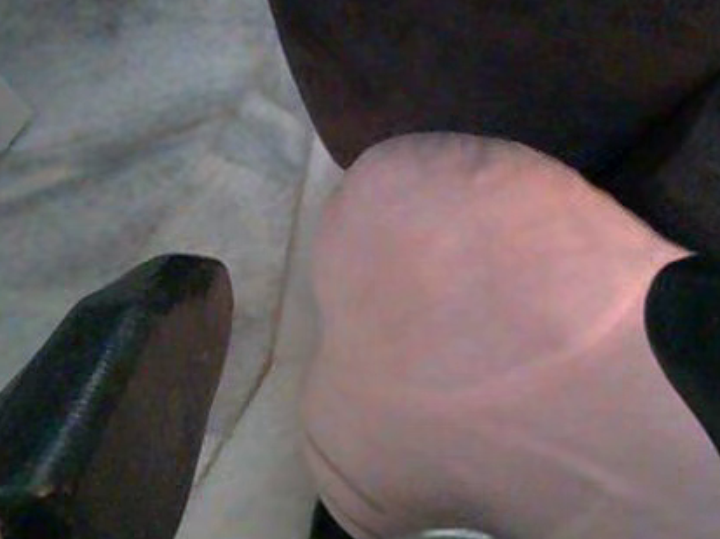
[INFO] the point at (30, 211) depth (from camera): 0.64m
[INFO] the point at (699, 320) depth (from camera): 0.09m
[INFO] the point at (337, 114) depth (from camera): 0.46m
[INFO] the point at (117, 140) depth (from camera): 0.66m
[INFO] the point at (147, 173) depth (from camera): 0.65m
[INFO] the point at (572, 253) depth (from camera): 0.24m
